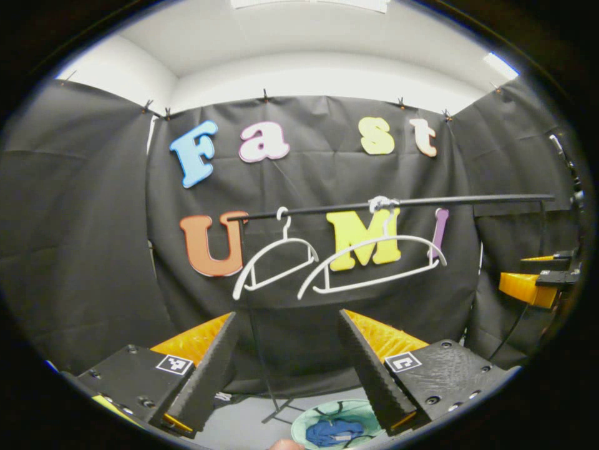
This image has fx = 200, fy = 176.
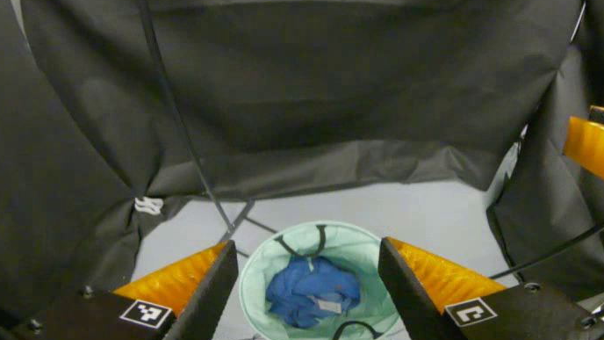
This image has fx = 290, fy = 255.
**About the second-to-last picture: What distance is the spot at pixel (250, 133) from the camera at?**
approximately 80.4 cm

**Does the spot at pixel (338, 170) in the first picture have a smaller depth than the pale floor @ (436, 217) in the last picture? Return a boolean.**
true

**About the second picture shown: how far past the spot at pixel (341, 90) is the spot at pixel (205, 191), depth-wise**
approximately 28.1 cm

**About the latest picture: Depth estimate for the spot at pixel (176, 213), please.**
approximately 106.4 cm

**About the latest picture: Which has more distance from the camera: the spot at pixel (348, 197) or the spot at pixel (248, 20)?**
the spot at pixel (348, 197)

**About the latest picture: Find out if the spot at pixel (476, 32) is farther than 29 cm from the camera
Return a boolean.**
true

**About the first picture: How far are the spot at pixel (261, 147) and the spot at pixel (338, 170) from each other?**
approximately 35.5 cm

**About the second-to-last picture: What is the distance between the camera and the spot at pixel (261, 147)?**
approximately 80.1 cm

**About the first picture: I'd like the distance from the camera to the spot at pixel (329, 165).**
approximately 82.7 cm

